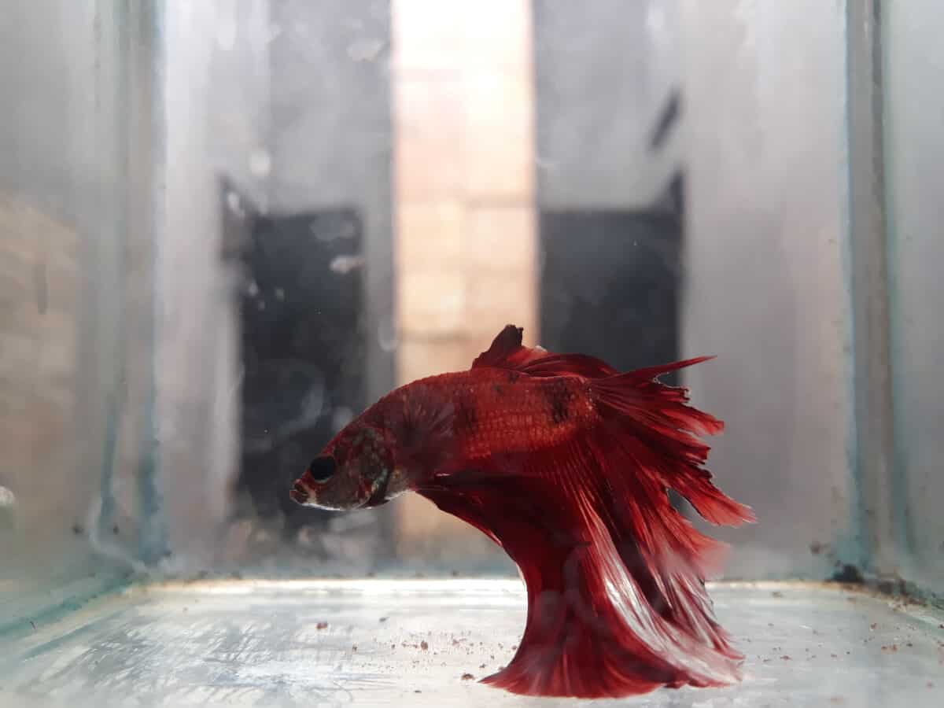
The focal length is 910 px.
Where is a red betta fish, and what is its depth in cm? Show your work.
Pixel: (562, 510)
Opposite edges: (407, 385), (740, 657)
Span in pixels = √((740 − 407)² + (657 − 385)²) = 430 px
Physical span ≈ 5.6 cm
Distance from the camera = focal length × physical span / span in pixels = 910 × 5.6 / 430 = 11.9 cm
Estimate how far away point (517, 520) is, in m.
0.120
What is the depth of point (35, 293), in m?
0.155
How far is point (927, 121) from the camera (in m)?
0.165
